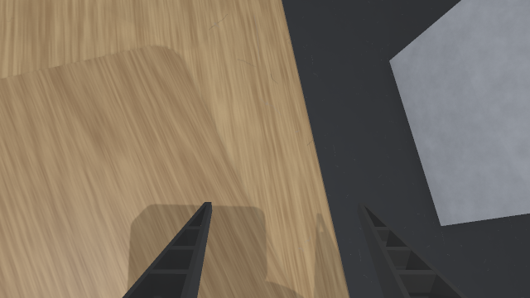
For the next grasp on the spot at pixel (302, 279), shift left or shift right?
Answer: The answer is right.
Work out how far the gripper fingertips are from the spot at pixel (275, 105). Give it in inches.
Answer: It's 4.3 in.
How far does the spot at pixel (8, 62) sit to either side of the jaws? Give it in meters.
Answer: It's 0.154 m left.
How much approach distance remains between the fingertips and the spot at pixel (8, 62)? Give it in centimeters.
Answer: 7.6 cm forward.
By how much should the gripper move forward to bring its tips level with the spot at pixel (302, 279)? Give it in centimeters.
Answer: 2.7 cm in the pointing direction.
